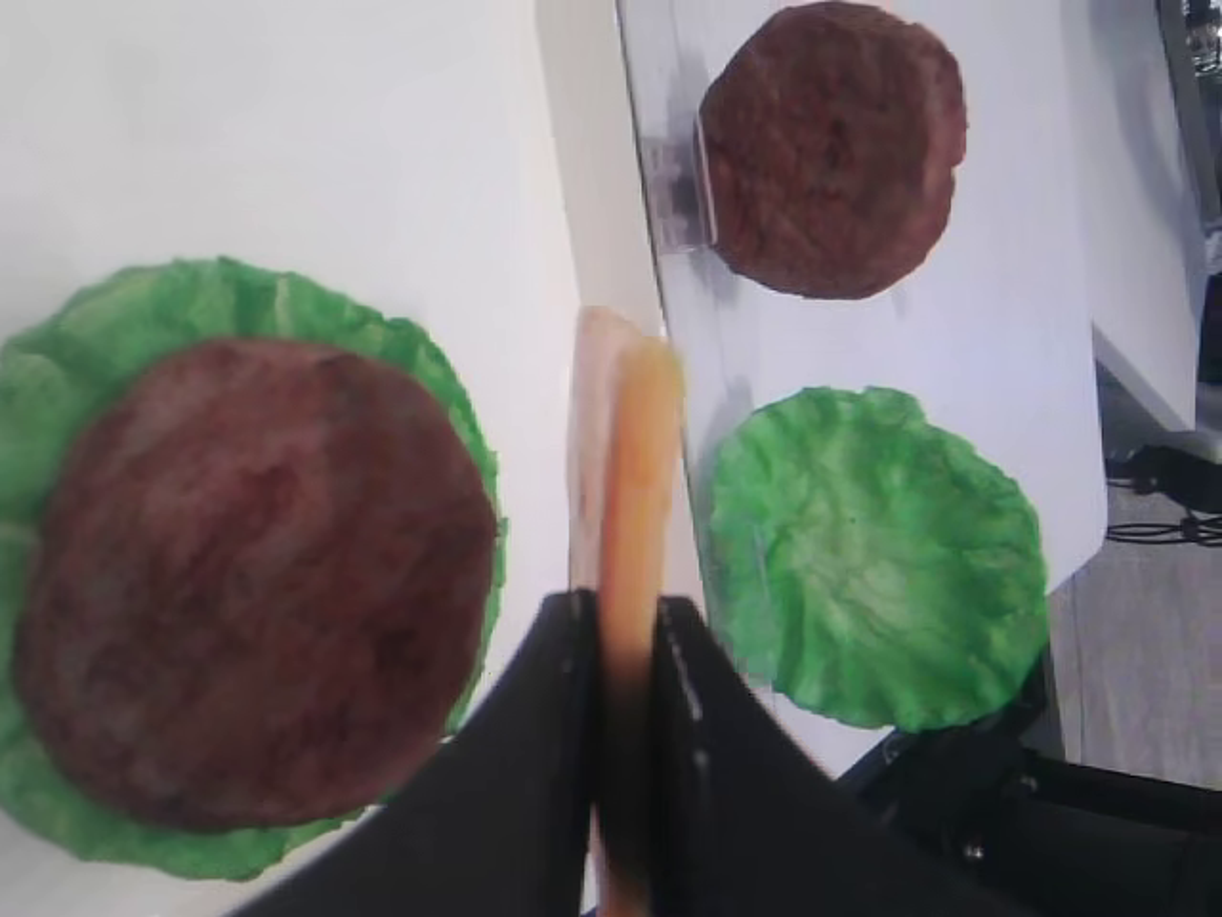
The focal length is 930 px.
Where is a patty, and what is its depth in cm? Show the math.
Position in the image: (251, 575)
Edges: (203, 830), (316, 345)
Span in pixels = sqrt((316 - 203)**2 + (830 - 345)**2) = 498 px
True span ~ 8.8 cm
Distance from the camera = focal length * true span / span in pixels = 930 * 8.8 / 498 = 16.4 cm
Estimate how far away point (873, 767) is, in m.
0.413
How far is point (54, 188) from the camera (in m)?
0.187
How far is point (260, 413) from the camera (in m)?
0.170
